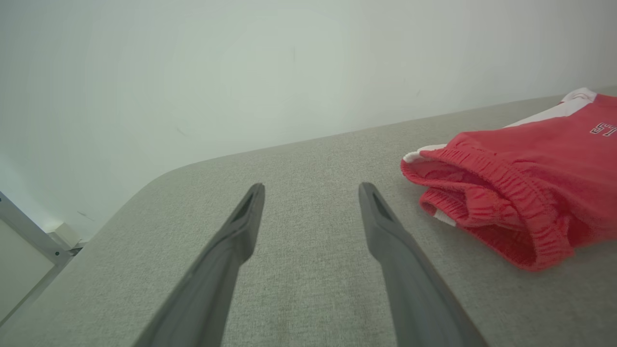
Question: farther from camera: the waistband @ (506, 203) or the pale wall @ (240, 72)?
Answer: The pale wall.

Question: What's the z-distance of the spot at (463, 250) from the camera? Give it in cm.
Answer: 17.8cm.

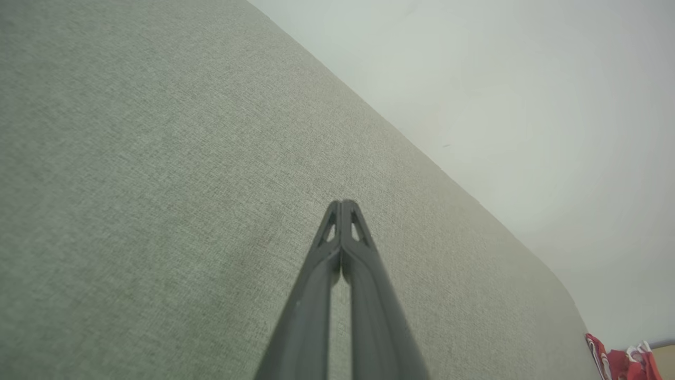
Question: farther from camera: the garment @ (615, 363) or the spot at (598, 235)?
Answer: The spot at (598, 235).

Question: What's the z-distance of the spot at (344, 115) from the camera? Give it in cm.
Answer: 32.8cm.

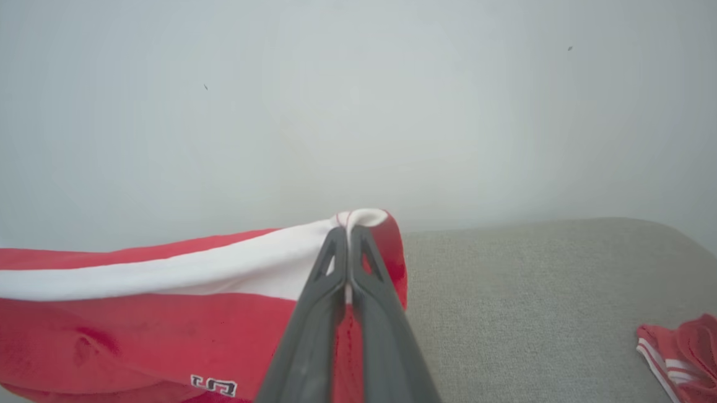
Question: farther from camera: the spot at (555, 208) or the spot at (477, 286)?
Answer: The spot at (555, 208).

Question: What's the z-distance of the spot at (182, 208) from the camera? Give it in cm.
Answer: 67.9cm.

